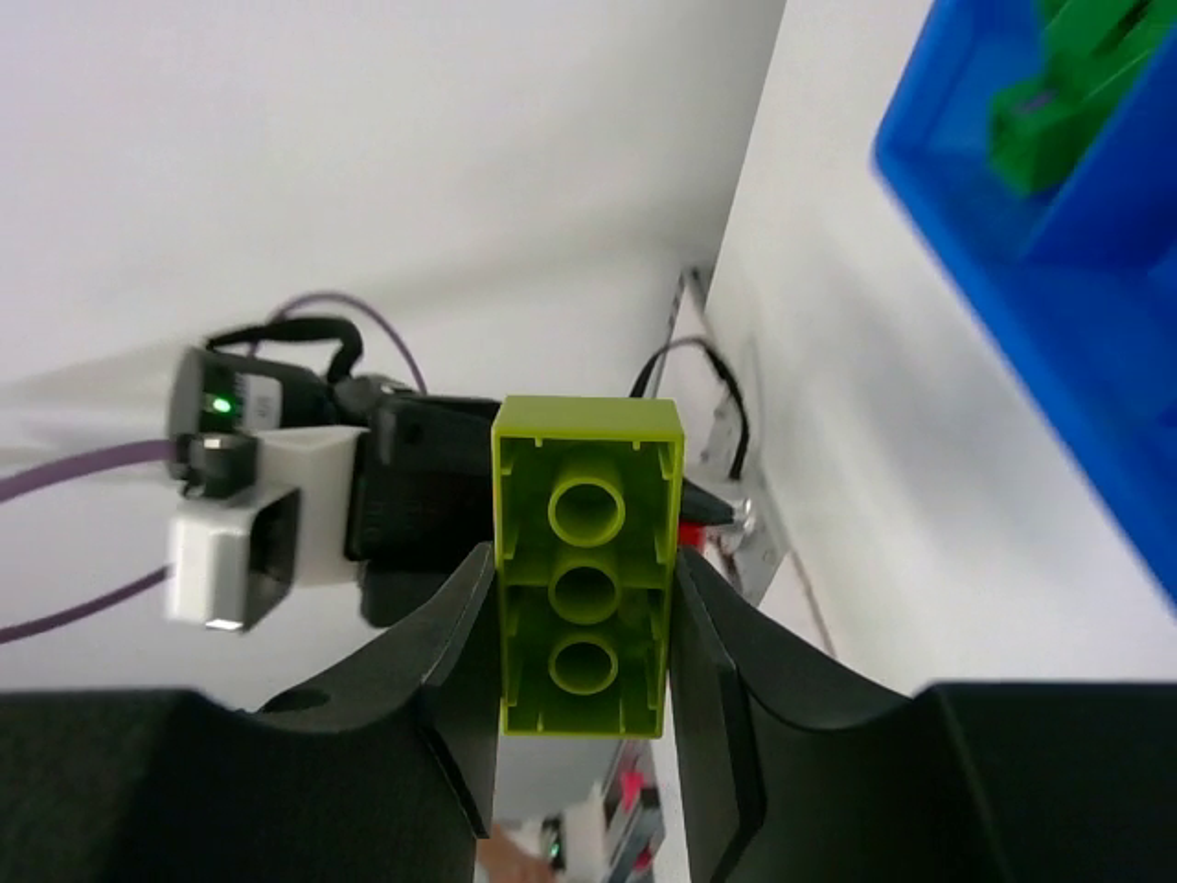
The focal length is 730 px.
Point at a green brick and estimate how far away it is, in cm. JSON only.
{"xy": [585, 468], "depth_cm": 12.1}
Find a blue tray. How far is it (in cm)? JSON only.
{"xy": [1063, 271], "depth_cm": 26.0}
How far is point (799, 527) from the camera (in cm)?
57.2
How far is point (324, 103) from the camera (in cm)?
72.3
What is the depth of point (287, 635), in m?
1.291
